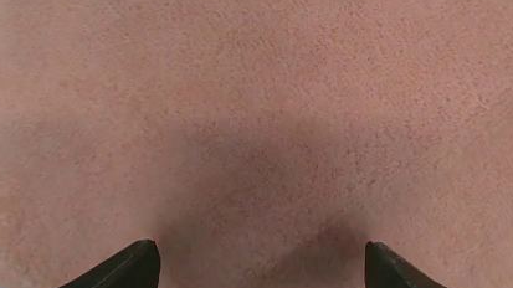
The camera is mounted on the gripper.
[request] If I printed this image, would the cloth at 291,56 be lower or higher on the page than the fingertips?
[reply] Higher
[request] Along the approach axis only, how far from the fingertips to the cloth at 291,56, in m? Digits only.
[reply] 0.037
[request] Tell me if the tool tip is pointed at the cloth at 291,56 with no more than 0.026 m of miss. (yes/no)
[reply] No
